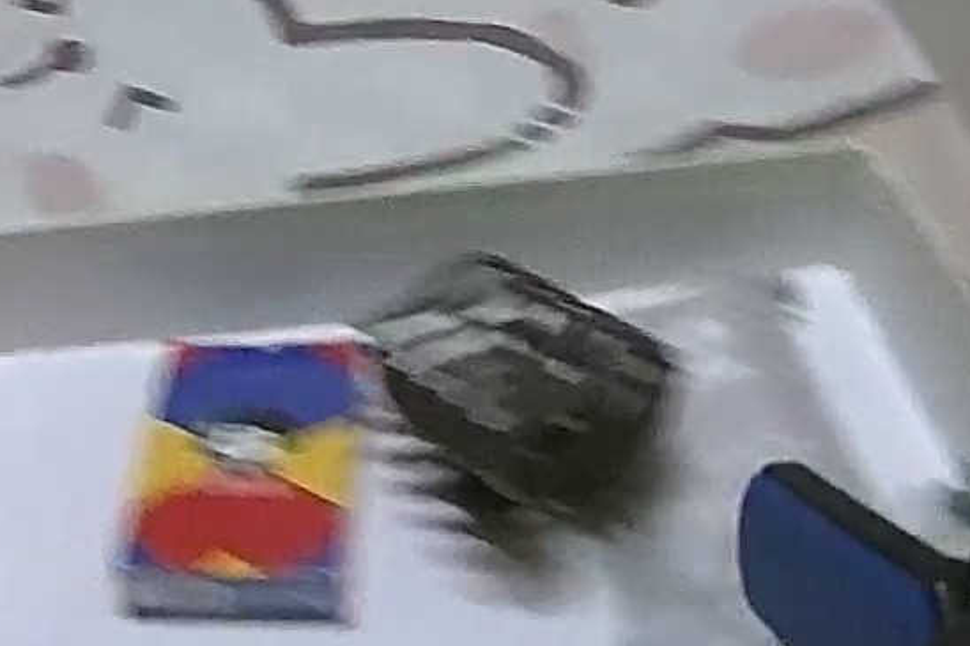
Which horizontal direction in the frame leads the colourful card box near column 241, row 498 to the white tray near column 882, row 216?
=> right
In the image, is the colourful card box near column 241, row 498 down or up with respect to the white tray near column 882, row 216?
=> down
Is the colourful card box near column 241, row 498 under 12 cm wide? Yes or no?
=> Yes
